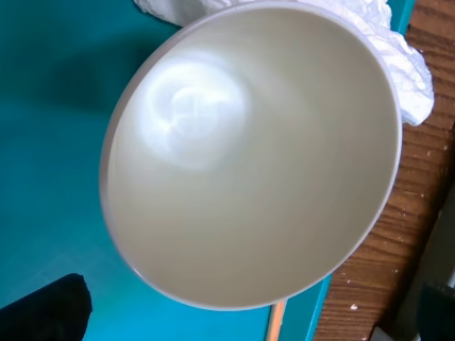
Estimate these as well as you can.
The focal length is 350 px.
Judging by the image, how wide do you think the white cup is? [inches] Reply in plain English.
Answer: About 2.9 inches, judging by the image.
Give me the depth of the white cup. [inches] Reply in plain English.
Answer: About 5.2 inches.
